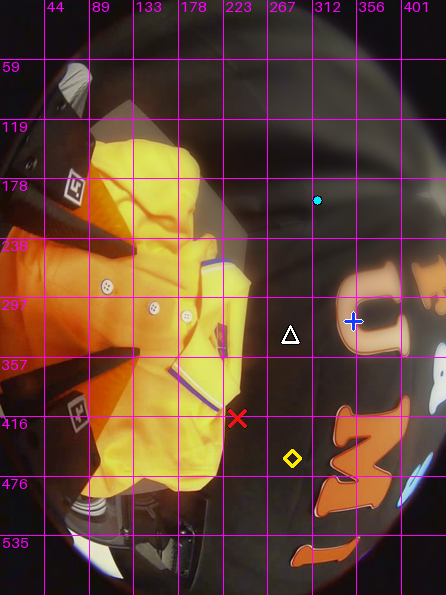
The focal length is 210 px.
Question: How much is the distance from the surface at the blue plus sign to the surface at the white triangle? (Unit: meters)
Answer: 0.283m.

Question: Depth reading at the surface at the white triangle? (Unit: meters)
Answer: 0.756m.

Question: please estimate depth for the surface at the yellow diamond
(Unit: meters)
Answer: 0.523m.

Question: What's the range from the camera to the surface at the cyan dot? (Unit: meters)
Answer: 0.820m.

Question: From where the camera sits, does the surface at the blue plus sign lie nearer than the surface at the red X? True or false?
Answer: True.

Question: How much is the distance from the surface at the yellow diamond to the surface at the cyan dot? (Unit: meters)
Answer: 1.042m.

